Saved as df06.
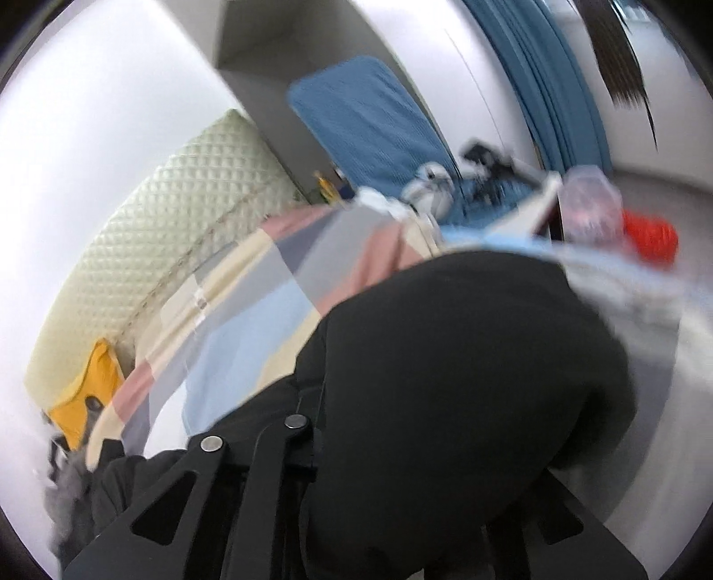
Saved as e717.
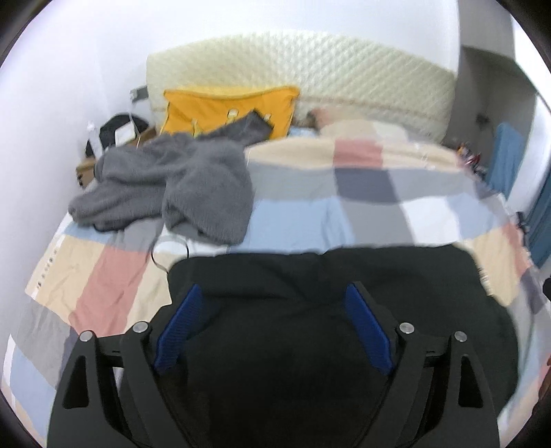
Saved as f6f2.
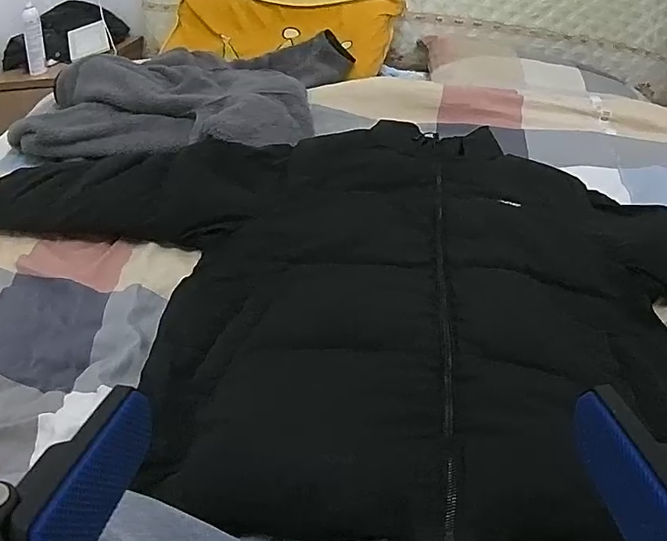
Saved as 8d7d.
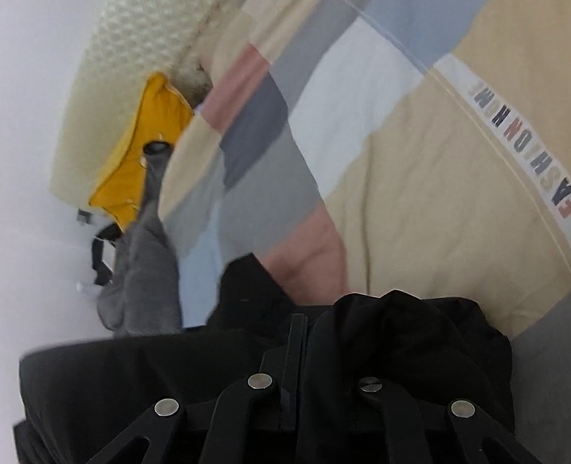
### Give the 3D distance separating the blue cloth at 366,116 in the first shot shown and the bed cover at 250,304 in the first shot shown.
Close to 589 mm.

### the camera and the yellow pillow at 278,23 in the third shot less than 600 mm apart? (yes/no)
No.

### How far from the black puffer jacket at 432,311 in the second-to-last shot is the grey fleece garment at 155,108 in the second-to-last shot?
Around 668 mm, point to point.

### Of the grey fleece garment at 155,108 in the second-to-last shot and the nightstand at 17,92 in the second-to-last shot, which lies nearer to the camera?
Pretty sure it's the grey fleece garment.

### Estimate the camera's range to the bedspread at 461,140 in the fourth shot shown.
Roughly 210 mm.

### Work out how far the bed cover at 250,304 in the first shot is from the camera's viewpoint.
It's about 452 mm away.

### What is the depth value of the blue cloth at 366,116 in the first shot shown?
Roughly 645 mm from the viewpoint.

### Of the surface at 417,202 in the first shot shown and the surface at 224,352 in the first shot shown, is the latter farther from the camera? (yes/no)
No.

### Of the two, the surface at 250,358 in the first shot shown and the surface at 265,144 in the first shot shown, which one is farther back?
The farther one is the surface at 265,144 in the first shot shown.

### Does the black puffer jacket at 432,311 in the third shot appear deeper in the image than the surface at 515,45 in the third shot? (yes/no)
No.

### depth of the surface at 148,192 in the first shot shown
Roughly 751 mm from the viewpoint.

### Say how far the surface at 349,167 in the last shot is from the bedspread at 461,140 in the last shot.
roughly 123 mm

